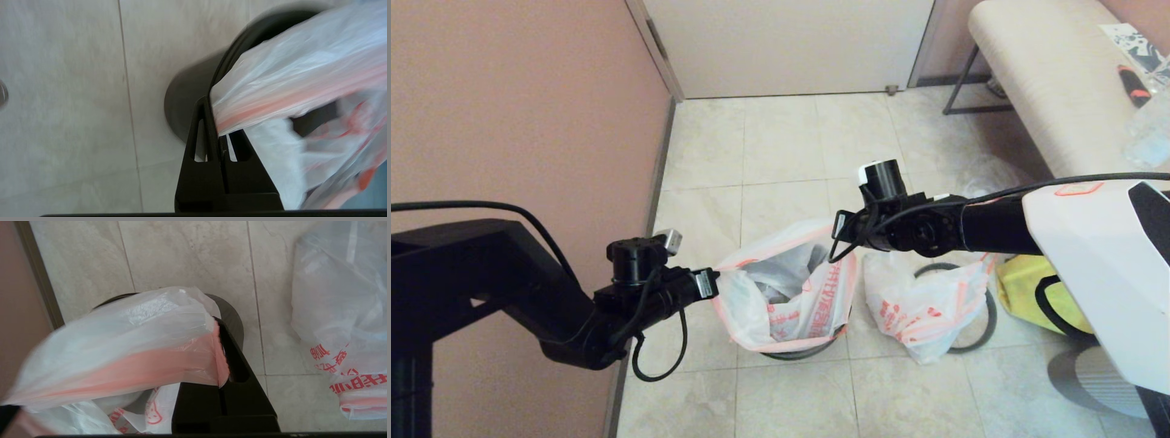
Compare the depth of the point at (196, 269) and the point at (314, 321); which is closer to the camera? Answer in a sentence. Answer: The point at (314, 321) is in front.
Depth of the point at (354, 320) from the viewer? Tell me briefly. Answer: Close to 10.5 inches.
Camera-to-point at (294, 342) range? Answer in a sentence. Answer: It's 16.4 inches away.
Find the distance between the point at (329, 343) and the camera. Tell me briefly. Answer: 11.0 inches, roughly.
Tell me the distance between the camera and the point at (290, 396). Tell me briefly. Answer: Maybe 17.9 inches.
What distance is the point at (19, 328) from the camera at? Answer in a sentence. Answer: I'd say 20.8 inches.
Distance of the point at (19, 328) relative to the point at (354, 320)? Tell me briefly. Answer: Looks like 29.4 inches.
